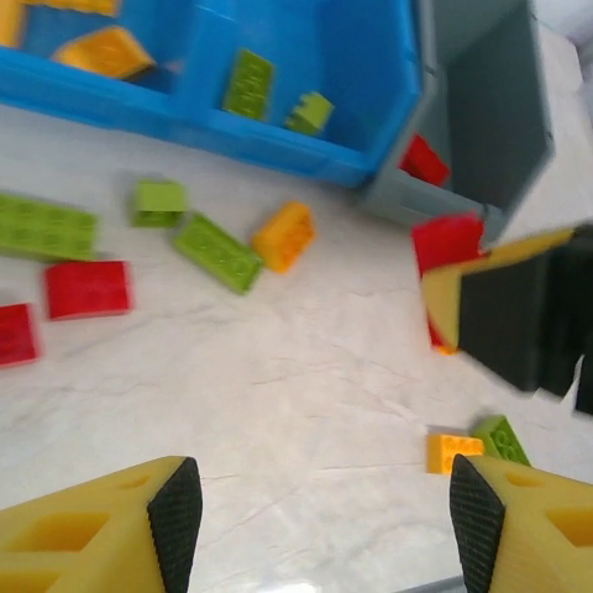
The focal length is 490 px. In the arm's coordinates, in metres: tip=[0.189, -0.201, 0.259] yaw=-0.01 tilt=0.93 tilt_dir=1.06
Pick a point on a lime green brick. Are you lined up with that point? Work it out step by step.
Lime green brick: at (247, 95)
Where the gripper would land, going straight down: (102, 468)
Gap right in the picture ≈ 0.066 m
Gap up in the picture ≈ 0.277 m
Picture right, in the arm's axes = (cos(yaw), sin(yaw)) = (cos(-0.01), sin(-0.01)) = (1.000, -0.010)
Picture up, in the arm's axes = (-sin(yaw), cos(yaw)) = (0.010, 1.000)
Move = gap right × picture right + gap up × picture up = 0.066 × (1.000, -0.010) + 0.277 × (0.010, 1.000) = (0.069, 0.276) m
New position = tip + move = (0.189, -0.201) + (0.069, 0.276) = (0.258, 0.075) m
Length of the move = √(0.069² + 0.276²) = 0.284 m
Lined up (within 0.02 m)? 0.284 ≥ 0.02, so no
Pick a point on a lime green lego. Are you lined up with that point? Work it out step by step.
Lime green lego: at (14, 225)
Where the gripper would land, going straight down: (102, 468)
Gap right in the picture ≈ -0.067 m
Gap up in the picture ≈ 0.133 m
Picture right, in the arm's axes = (cos(yaw), sin(yaw)) = (cos(-0.01), sin(-0.01)) = (1.000, -0.010)
Picture up, in the arm's axes = (-sin(yaw), cos(yaw)) = (0.010, 1.000)
Move = gap right × picture right + gap up × picture up = -0.067 × (1.000, -0.010) + 0.133 × (0.010, 1.000) = (-0.066, 0.134) m
New position = tip + move = (0.189, -0.201) + (-0.066, 0.134) = (0.123, -0.067) m
Length of the move = √((-0.066)² + 0.134²) = 0.149 m
Lined up (within 0.02 m)? 0.149 ≥ 0.02, so no
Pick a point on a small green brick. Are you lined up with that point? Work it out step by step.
Small green brick: at (503, 445)
Where the gripper would land, going straight down: (102, 468)
Gap right in the picture ≈ 0.330 m
Gap up in the picture ≈ 0.015 m
Picture right, in the arm's axes = (cos(yaw), sin(yaw)) = (cos(-0.01), sin(-0.01)) = (1.000, -0.010)
Picture up, in the arm's axes = (-sin(yaw), cos(yaw)) = (0.010, 1.000)
Move = gap right × picture right + gap up × picture up = 0.330 × (1.000, -0.010) + 0.015 × (0.010, 1.000) = (0.330, 0.012) m
New position = tip + move = (0.189, -0.201) + (0.330, 0.012) = (0.519, -0.189) m
Length of the move = √(0.330² + 0.012²) = 0.330 m
Lined up (within 0.02 m)? 0.330 ≥ 0.02, so no
